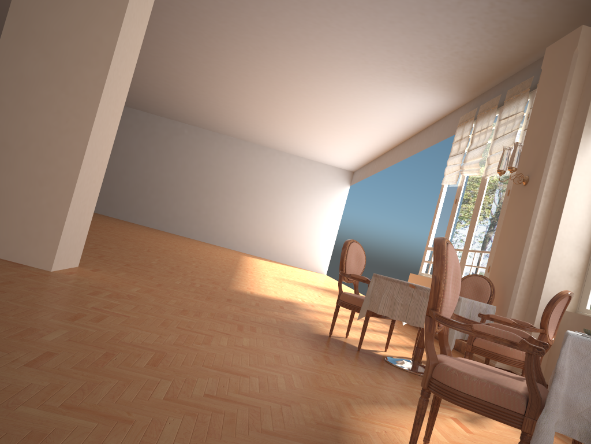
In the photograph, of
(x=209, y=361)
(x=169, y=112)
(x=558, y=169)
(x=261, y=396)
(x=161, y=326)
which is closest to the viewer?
(x=261, y=396)

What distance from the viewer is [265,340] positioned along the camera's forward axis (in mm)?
3751

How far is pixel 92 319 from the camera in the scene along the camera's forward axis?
298cm

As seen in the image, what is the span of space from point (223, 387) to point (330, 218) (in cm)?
1691

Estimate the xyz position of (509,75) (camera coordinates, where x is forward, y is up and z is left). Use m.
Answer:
(7.59, 2.26, -3.18)

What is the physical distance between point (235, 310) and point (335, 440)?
2.76 m

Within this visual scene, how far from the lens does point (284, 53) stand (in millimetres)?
9174

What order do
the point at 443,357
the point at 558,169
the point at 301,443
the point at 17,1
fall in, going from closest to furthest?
the point at 301,443 → the point at 443,357 → the point at 17,1 → the point at 558,169

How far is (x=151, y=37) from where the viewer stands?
10.3m

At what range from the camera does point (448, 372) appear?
1955 millimetres

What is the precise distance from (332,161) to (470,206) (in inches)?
435

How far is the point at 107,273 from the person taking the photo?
488cm

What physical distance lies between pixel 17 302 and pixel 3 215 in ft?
5.09

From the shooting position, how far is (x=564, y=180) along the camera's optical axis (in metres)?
4.71

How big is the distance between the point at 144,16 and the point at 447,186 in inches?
227

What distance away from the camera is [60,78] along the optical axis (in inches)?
165

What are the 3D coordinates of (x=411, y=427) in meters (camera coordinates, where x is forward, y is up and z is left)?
(2.56, -0.99, -0.58)

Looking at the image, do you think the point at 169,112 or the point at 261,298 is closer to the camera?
the point at 261,298

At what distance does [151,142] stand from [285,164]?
16.3ft

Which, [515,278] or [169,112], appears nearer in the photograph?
[515,278]

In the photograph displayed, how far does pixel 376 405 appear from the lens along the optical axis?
9.15 feet

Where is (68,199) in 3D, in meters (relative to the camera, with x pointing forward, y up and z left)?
(4.18, 0.23, 1.85)
